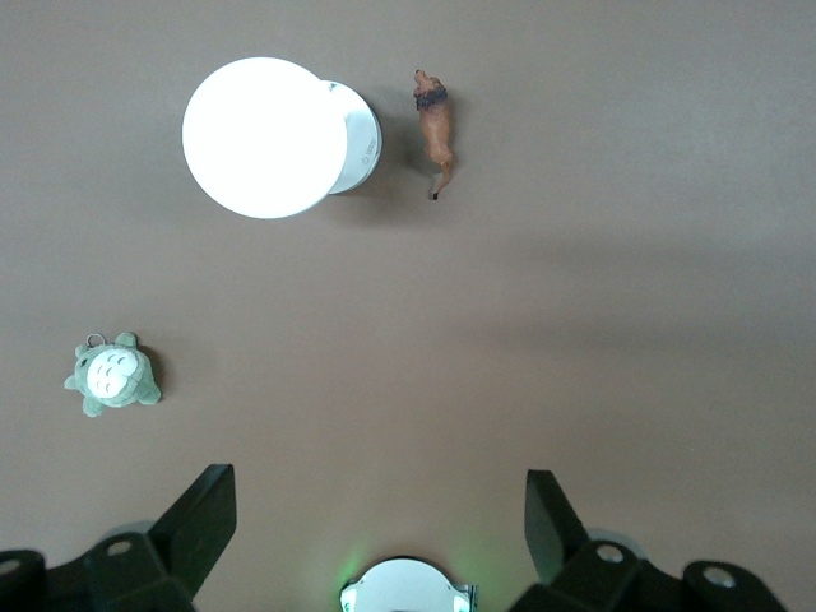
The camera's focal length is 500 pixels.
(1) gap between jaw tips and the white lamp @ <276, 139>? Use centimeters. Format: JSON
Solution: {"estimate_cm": 27.8}
